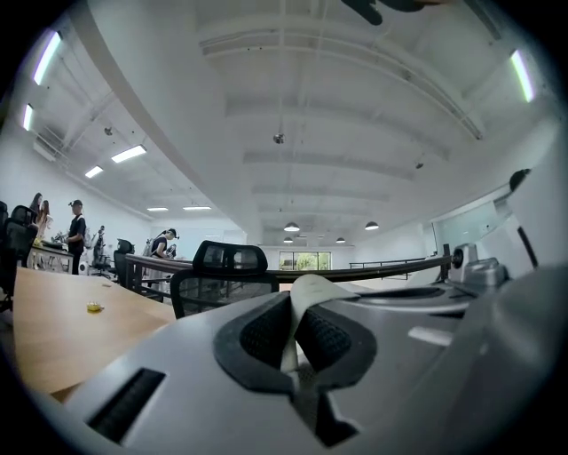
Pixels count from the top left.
How far back from the lens is the chair at (226, 267)? Roughly is fine. Don't guess: give skip if it isn't shown.
The depth is 0.6 m.
